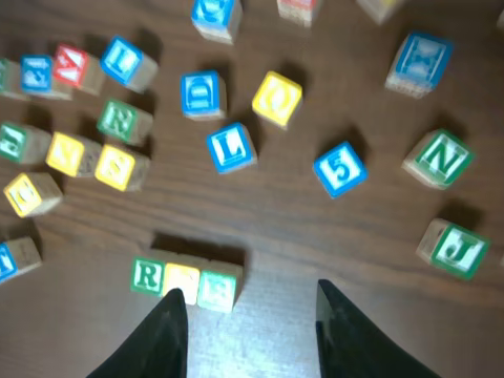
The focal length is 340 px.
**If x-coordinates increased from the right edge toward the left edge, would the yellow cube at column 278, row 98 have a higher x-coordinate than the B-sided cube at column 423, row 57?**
yes

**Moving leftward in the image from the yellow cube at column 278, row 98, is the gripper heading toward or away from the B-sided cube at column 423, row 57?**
away from

